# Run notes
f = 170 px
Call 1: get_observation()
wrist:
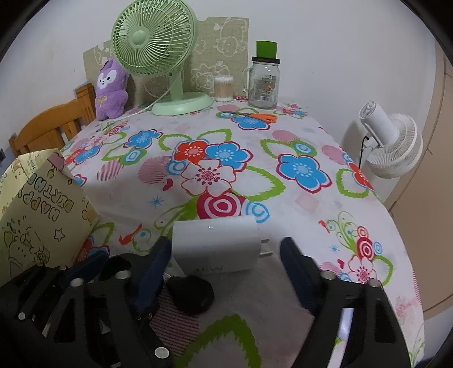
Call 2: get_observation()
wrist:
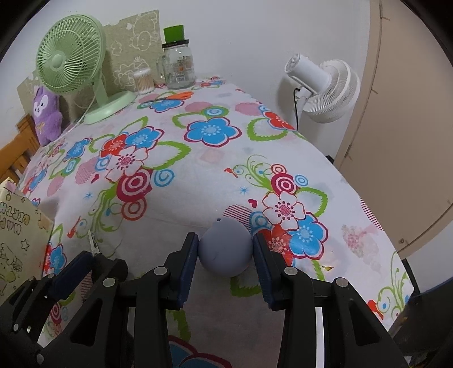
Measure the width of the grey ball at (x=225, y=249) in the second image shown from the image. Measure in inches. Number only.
1.5

